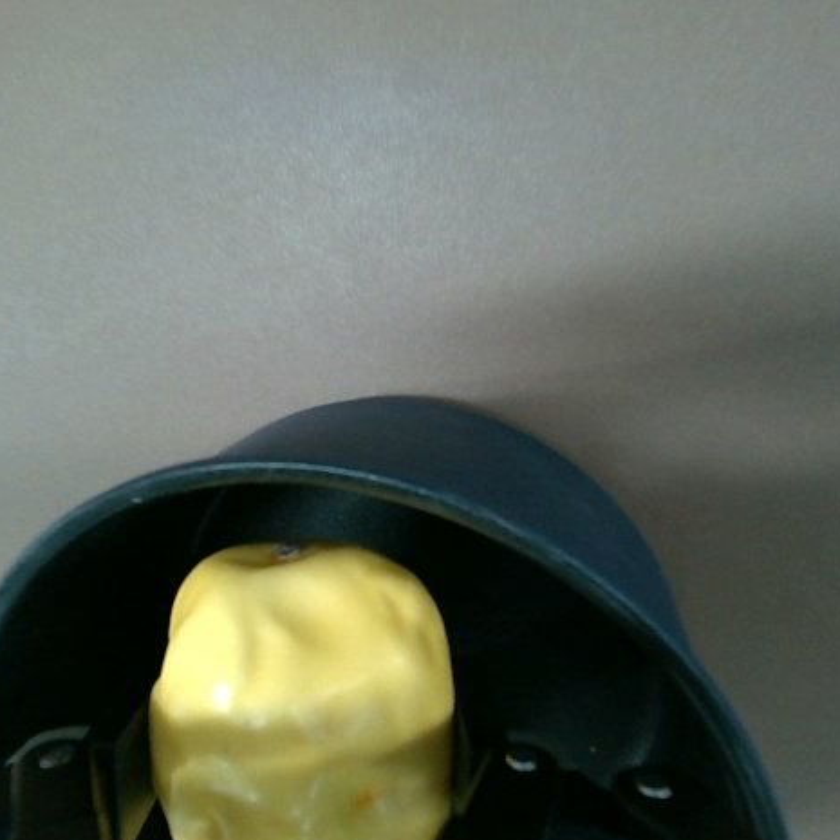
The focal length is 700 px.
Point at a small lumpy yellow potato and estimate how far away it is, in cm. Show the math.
Location: (306, 707)
Opposite edges: (149, 704), (452, 710)
Span in pixels = √((452 − 149)² + (710 − 704)²) = 303 px
Actual span ≈ 5.5 cm
Distance from the camera = focal length × actual span / span in pixels = 700 × 5.5 / 303 = 12.7 cm
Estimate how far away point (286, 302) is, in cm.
20.2
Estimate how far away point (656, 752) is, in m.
0.181
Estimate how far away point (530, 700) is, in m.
0.198
